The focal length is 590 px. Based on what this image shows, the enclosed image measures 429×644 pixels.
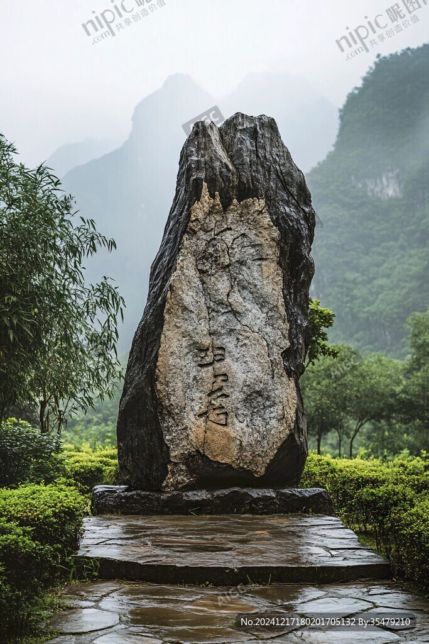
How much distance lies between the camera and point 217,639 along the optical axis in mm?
2436

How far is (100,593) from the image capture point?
317 centimetres

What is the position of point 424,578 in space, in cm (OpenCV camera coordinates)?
(114, 139, 321)

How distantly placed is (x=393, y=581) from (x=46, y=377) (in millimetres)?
4826

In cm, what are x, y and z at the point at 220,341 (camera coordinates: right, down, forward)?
(6, 19, 565)

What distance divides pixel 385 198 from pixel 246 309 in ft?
149

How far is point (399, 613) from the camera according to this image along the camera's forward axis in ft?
9.38

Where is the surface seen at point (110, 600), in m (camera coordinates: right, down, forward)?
(-0.54, 1.43, 3.03)

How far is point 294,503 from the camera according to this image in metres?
5.33

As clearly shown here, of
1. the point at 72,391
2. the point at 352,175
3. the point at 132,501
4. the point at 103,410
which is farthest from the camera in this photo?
the point at 352,175

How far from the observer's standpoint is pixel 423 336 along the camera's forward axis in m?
15.9

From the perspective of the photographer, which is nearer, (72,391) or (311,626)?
(311,626)

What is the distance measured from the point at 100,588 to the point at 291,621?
115 cm

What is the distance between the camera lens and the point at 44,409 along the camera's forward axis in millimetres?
9023

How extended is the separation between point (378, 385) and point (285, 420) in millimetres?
9026

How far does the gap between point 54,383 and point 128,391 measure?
6.48 feet

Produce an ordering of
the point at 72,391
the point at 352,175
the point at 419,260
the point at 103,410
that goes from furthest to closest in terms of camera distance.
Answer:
the point at 352,175 > the point at 419,260 > the point at 103,410 > the point at 72,391

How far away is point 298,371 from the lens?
594 centimetres

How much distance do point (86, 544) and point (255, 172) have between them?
156 inches

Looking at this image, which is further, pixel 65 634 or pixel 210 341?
pixel 210 341

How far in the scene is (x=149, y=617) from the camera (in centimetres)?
271

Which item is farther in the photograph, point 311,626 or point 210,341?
point 210,341

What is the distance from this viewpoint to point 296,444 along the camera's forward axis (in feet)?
18.4
